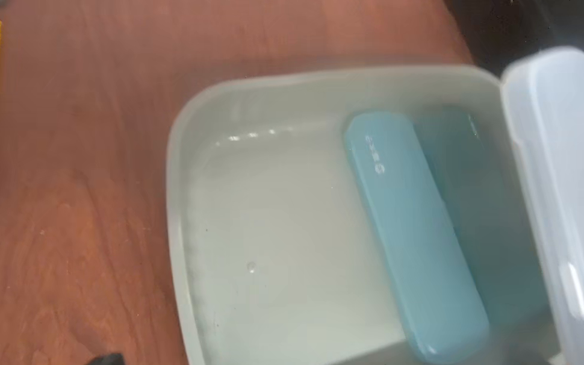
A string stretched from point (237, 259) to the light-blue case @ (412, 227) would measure 16 cm.
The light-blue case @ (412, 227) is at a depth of 36 cm.
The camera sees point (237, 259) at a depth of 34 cm.
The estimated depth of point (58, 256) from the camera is 31 cm.
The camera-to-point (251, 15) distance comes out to 43 cm.
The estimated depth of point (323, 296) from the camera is 34 cm.
